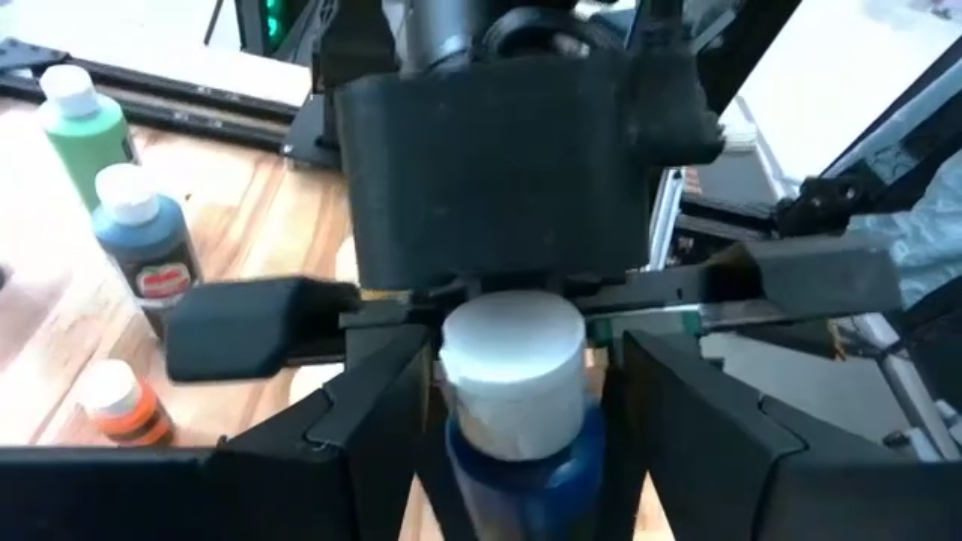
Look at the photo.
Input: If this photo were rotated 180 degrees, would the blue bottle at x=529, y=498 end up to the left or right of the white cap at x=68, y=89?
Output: left
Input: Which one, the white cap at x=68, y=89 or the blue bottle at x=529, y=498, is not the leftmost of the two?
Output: the blue bottle
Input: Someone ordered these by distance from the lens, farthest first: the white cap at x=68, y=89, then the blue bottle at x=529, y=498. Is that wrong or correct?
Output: correct
